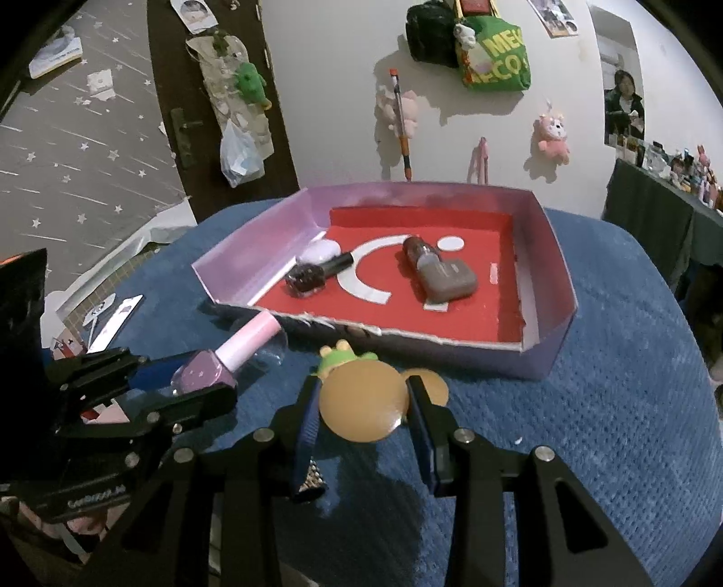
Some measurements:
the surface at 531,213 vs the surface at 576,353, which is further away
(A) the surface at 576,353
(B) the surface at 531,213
(B) the surface at 531,213

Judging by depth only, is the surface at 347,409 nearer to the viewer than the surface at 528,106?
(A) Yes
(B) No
(A) Yes

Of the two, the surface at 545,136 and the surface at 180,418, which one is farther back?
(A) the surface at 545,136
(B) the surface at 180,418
(A) the surface at 545,136

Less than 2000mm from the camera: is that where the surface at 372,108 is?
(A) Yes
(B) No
(A) Yes

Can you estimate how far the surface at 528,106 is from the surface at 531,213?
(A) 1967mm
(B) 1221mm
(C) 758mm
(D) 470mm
(B) 1221mm

